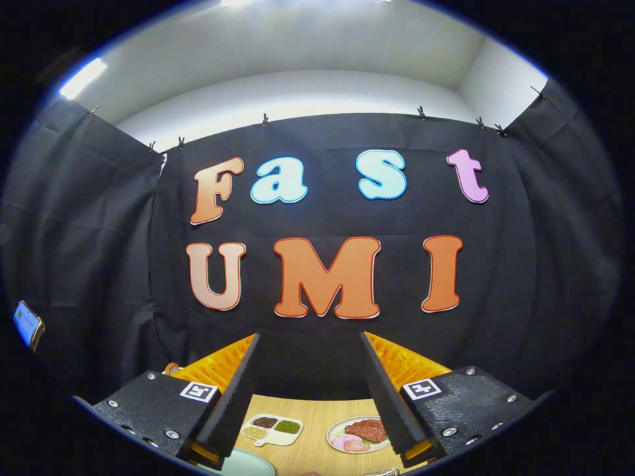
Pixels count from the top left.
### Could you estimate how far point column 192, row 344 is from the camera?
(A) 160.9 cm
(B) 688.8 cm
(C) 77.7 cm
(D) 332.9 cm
(C) 77.7 cm

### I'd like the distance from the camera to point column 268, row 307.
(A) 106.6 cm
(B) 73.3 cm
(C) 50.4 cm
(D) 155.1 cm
(B) 73.3 cm

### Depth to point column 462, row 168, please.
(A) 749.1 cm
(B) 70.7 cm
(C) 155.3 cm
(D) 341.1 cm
(B) 70.7 cm

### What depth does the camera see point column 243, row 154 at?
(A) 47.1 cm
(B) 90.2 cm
(B) 90.2 cm

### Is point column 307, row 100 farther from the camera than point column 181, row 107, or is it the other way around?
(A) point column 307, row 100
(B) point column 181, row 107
(B) point column 181, row 107

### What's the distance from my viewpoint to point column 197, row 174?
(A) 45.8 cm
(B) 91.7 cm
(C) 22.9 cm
(B) 91.7 cm

